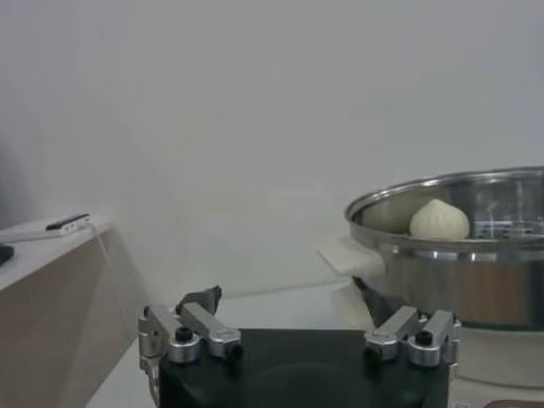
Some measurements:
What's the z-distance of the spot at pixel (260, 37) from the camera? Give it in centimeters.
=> Approximately 66.4 cm
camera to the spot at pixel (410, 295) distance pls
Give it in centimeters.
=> Approximately 32.5 cm
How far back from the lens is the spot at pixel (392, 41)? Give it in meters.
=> Approximately 0.651 m
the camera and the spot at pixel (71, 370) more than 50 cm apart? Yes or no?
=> Yes
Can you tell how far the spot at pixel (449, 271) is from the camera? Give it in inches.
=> Approximately 11.7 in
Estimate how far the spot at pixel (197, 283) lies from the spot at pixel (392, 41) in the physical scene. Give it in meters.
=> Approximately 0.602 m
